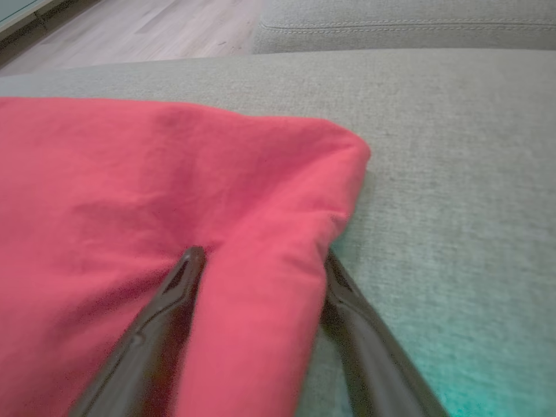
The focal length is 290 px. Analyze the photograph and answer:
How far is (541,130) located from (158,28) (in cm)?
168.8

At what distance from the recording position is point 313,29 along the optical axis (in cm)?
36.1

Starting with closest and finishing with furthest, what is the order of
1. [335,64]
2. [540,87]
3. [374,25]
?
[540,87] → [335,64] → [374,25]

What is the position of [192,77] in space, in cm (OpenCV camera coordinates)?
(-6.4, -9.7, 21.5)

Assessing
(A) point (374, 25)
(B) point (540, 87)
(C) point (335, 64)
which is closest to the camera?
(B) point (540, 87)

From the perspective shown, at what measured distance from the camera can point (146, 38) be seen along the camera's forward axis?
1333 mm

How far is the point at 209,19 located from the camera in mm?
1352

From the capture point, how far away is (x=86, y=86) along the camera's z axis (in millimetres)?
237

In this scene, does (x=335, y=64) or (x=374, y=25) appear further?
(x=374, y=25)

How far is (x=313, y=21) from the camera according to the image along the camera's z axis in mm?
360

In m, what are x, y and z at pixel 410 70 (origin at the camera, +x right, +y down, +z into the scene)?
(0.071, -0.074, 0.164)

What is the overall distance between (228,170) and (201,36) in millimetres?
1369

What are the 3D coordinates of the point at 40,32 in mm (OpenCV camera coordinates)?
(-1541, -1157, 1759)

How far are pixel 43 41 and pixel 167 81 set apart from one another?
2140 millimetres

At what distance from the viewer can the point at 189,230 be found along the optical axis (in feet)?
0.36

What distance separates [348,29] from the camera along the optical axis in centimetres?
34.8

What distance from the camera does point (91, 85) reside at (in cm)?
23.6

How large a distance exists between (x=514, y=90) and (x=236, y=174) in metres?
0.13

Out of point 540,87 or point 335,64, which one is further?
point 335,64

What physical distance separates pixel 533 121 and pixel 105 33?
1931 millimetres

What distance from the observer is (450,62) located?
0.17 m

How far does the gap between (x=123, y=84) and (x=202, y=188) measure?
0.17 metres
